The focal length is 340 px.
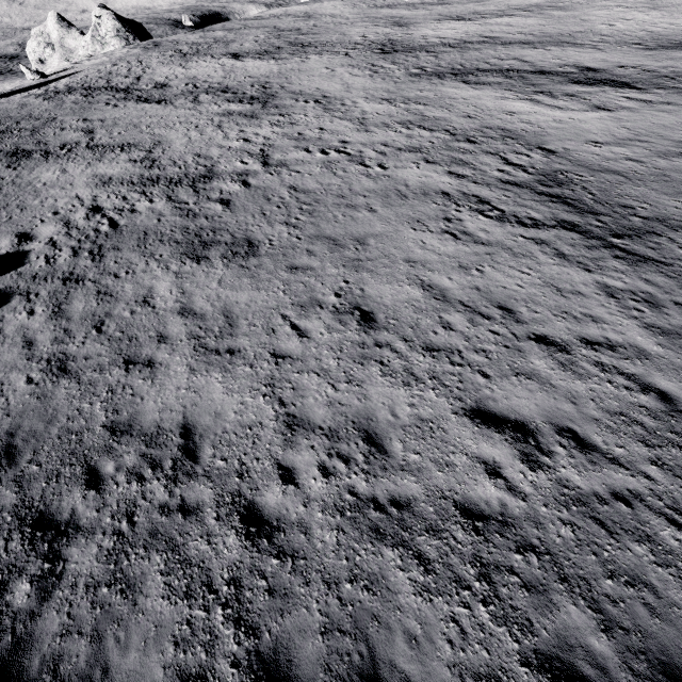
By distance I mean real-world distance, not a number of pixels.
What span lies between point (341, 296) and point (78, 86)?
45.5 m

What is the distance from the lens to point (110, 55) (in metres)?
53.3

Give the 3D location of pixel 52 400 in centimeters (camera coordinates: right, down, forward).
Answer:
(-736, 151, 870)

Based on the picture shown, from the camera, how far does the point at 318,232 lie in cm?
1359

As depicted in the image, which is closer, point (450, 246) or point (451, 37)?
point (450, 246)

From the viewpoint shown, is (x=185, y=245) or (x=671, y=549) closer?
(x=671, y=549)

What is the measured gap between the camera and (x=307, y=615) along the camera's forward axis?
5.35 meters

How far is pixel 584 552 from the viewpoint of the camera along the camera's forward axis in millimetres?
5699

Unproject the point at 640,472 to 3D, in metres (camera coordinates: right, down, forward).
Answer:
(5.79, 2.54, 6.58)

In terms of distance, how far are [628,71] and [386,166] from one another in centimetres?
2632

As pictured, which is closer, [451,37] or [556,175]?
[556,175]

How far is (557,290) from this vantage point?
34.3 feet

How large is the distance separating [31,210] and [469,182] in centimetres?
2087

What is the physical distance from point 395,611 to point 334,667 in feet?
3.76

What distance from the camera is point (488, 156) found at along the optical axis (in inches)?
698

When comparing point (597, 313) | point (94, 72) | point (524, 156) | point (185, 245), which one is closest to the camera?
point (597, 313)

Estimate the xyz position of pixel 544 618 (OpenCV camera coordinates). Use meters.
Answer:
(3.04, 4.16, 5.11)

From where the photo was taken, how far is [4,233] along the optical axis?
49.0 ft

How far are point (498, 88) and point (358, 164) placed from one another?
56.7 feet

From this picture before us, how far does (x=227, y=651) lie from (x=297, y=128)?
84.5 feet

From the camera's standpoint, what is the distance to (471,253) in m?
12.1

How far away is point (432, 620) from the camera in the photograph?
519cm

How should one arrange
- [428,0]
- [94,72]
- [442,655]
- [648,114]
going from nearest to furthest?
[442,655]
[648,114]
[94,72]
[428,0]
